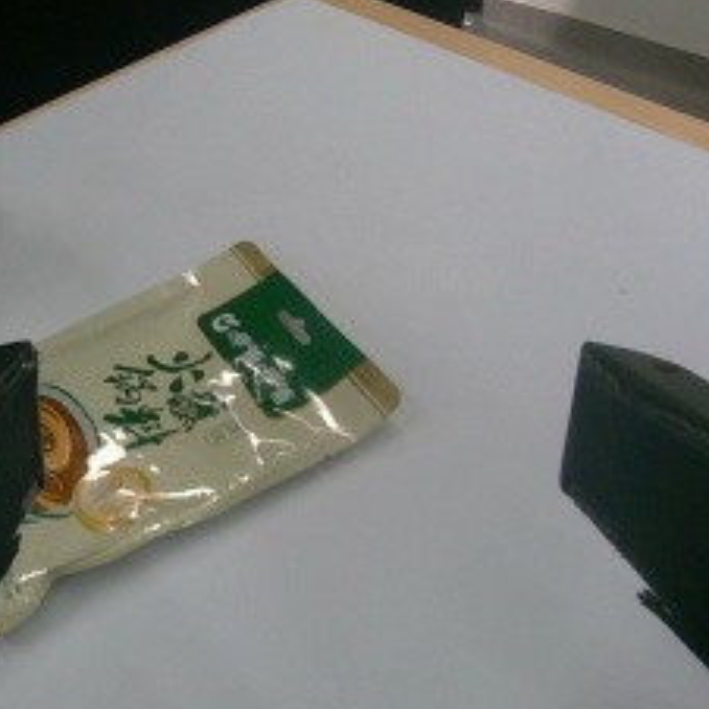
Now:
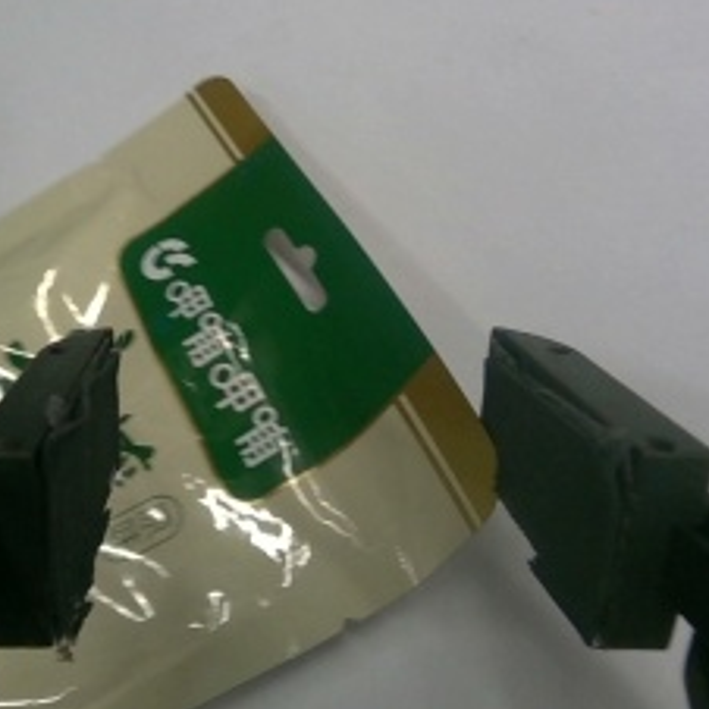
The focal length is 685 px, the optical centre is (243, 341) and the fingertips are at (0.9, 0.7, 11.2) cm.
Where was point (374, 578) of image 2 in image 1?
[338, 441]
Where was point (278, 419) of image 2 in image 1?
[289, 386]
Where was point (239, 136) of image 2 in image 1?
[260, 269]
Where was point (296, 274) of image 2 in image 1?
[294, 329]
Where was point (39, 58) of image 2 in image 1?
[132, 222]
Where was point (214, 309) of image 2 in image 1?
[254, 342]
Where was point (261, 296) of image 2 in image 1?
[277, 338]
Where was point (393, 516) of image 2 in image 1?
[346, 418]
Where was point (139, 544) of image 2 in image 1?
[225, 438]
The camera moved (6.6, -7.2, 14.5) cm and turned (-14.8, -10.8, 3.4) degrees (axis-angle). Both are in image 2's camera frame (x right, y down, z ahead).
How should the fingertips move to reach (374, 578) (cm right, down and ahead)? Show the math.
In image 1: (338, 441)
Lens distortion: small
With the camera's turn undone = (338, 441) rotated by (14.8, 10.8, -3.4) degrees = (476, 253)
Disparity in y = 253 - 578 = -325 px
Pixels from centre = 253 - 341 = -88 px
Depth = (focal length * move down - pixels from centre * move ahead) / disparity = (685 * (-7.2) - (-88) * 14.5) / (-325) = (-4932 - (-1276)) / (-325) = -3656 / (-325) = 11.2 cm
Right of the camera = (x - centre x) * depth / focal length = (374 - 243) * 11.2 / 685 = 2.1 cm
Down from the camera = (y - centre y) * depth / focal length = (578 - 341) * 11.2 / 685 = 3.9 cm
From the fingertips = (right, down, depth) - fingertips = (2.1, 3.9, 11.2) - (0.9, 0.7, 11.2) = (1.2, 3.2, 0.0) cm
If I closed now, would that point be between the fingertips? no
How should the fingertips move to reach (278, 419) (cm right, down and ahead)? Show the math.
In image 1: (289, 386)
Lens distortion: small
With the camera's turn undone = (289, 386) rotated by (14.8, 10.8, -3.4) degrees = (422, 198)
Disparity in y = 198 - 419 = -221 px
Pixels from centre = 198 - 341 = -143 px
Depth = (focal length * move down - pixels from centre * move ahead) / disparity = (685 * (-7.2) - (-143) * 14.5) / (-221) = (-4932 - (-2073.5)) / (-221) = -2858.5 / (-221) = 12.9 cm
Right of the camera = (x - centre x) * depth / focal length = (278 - 243) * 12.9 / 685 = 0.7 cm
Down from the camera = (y - centre y) * depth / focal length = (419 - 341) * 12.9 / 685 = 1.5 cm
From the fingertips = (right, down, depth) - fingertips = (0.7, 1.5, 12.9) - (0.9, 0.7, 11.2) = (-0.2, 0.8, 1.7) cm
If I closed now, would that point be between the fingertips? maybe
